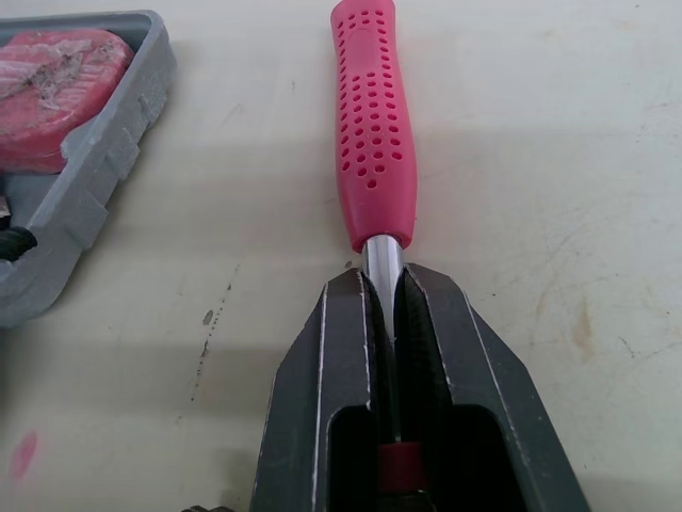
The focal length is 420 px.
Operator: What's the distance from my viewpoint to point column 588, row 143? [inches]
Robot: approximately 4.8 in
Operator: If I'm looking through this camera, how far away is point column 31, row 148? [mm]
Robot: approximately 130 mm
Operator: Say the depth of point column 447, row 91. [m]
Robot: approximately 0.141 m
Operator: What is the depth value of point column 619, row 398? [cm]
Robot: approximately 8.4 cm
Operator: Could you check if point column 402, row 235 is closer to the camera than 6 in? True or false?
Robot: true
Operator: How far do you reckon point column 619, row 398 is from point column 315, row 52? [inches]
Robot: approximately 5.9 in
